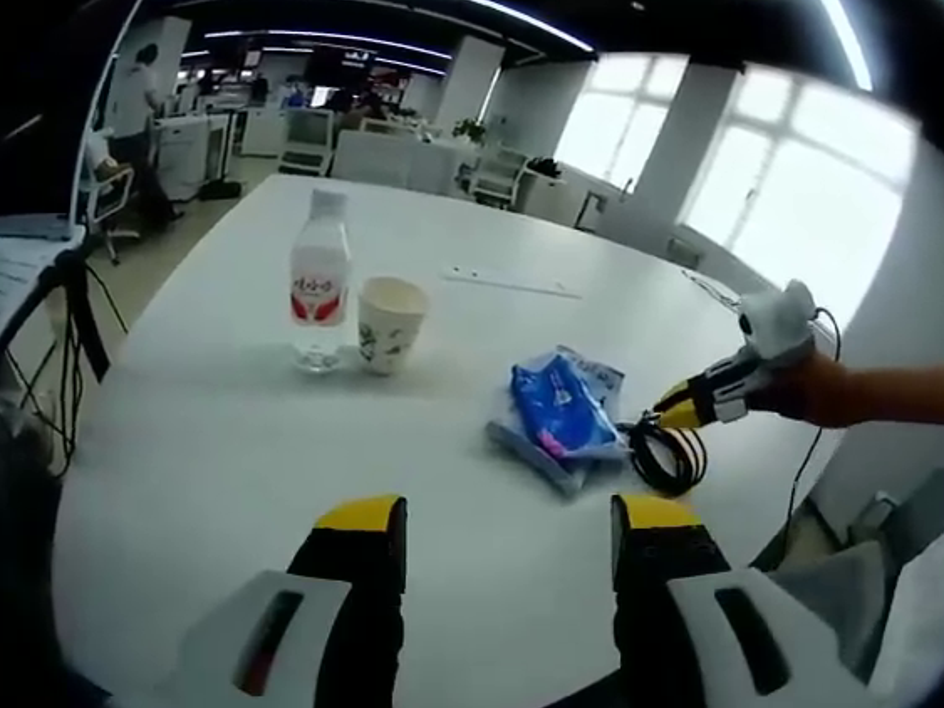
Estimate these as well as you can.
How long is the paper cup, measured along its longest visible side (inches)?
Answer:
3.7 in
